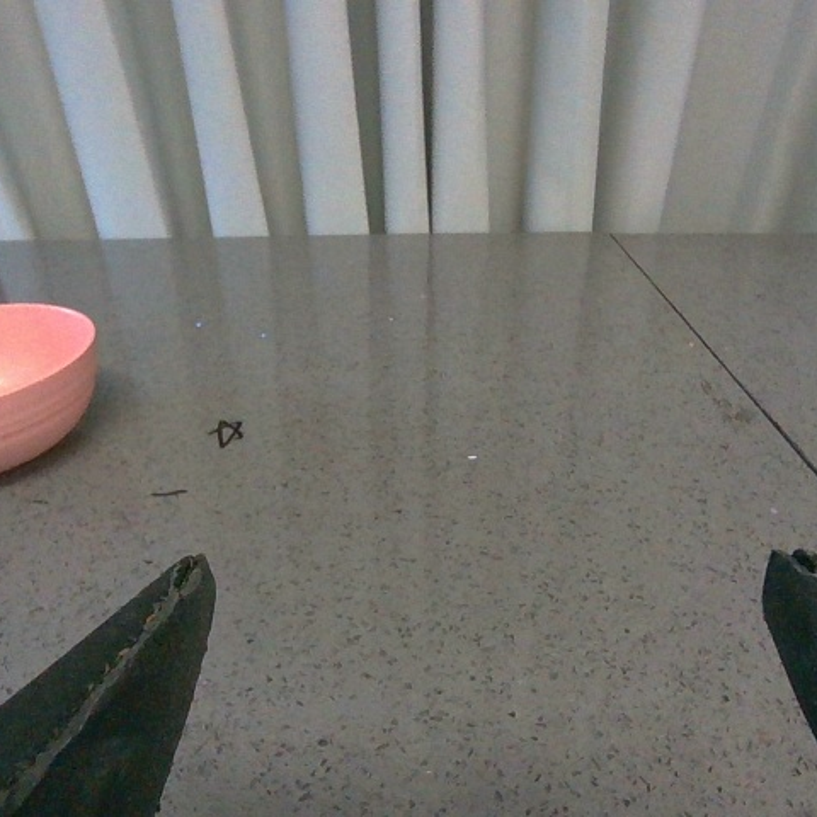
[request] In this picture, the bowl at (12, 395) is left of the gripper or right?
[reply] Left
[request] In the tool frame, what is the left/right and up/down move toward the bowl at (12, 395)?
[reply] Left: 18.7 cm, down: 7.2 cm
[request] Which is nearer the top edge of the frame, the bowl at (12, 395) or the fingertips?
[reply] The bowl at (12, 395)
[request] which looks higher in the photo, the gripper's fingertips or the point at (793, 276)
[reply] The point at (793, 276)
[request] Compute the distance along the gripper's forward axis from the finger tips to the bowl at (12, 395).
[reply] 18.8 cm
